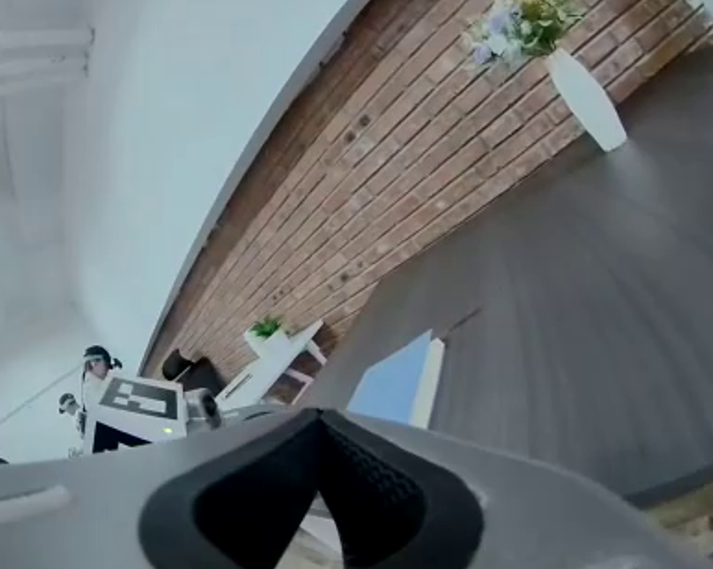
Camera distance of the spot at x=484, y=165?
Roughly 73.4 cm.

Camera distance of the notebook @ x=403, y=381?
Roughly 35.7 cm.

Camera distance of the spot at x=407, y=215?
Roughly 88.8 cm.

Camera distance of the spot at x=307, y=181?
Roughly 96.2 cm.

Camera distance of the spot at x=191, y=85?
Roughly 79.4 cm.

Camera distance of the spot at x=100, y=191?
Roughly 135.7 cm.

